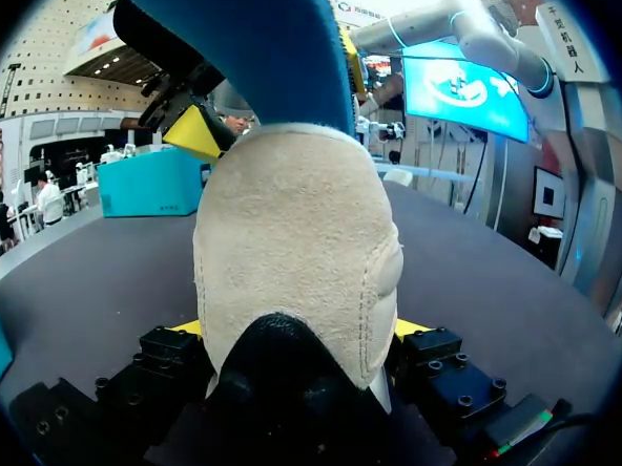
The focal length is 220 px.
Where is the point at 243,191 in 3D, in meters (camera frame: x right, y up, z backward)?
(-0.021, 0.013, -0.065)

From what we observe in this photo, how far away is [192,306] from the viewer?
6.16 inches

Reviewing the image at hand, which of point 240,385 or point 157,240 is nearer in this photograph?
point 240,385

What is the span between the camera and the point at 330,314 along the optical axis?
6.1 centimetres

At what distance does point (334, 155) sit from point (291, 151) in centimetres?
1.3

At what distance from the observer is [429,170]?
207.8 cm

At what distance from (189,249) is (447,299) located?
298 millimetres

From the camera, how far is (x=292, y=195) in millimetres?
64

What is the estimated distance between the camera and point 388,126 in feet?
8.484

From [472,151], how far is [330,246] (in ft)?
12.624

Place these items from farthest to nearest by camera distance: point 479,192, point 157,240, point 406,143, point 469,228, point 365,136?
1. point 406,143
2. point 365,136
3. point 479,192
4. point 469,228
5. point 157,240

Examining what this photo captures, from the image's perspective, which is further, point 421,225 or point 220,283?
point 421,225

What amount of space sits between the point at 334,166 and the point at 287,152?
1.5cm

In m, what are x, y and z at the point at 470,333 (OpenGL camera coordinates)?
(0.124, -0.077, -0.126)

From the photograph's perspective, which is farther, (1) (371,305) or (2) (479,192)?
(2) (479,192)

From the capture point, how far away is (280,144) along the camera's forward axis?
62 mm

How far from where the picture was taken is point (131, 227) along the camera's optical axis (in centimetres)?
33.1

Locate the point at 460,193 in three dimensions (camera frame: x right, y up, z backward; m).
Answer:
(2.066, 0.538, -2.527)

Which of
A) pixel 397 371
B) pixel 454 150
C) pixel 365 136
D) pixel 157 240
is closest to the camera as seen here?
pixel 397 371

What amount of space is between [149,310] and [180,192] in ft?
1.005

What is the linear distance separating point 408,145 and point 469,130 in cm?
207.1

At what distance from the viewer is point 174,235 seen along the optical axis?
30.0 centimetres

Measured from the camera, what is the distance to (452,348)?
0.216 ft
